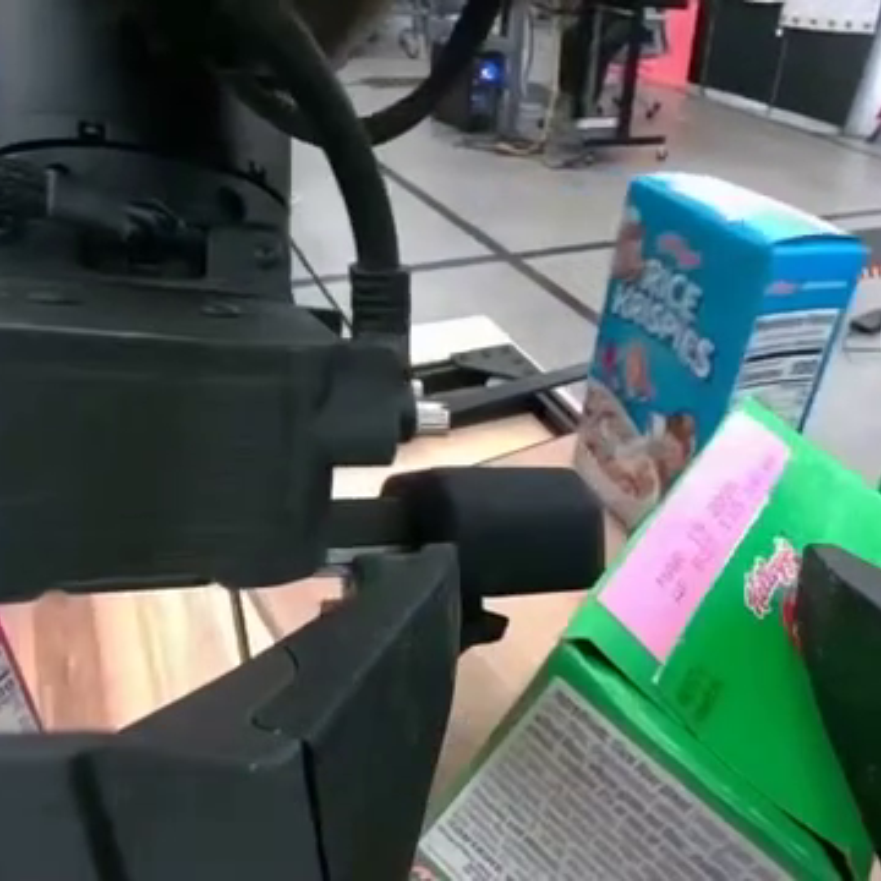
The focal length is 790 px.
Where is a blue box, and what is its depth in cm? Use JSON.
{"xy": [735, 272], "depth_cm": 23.7}
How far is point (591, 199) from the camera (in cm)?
405.8
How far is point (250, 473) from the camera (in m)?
0.104
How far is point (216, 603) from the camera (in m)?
0.444
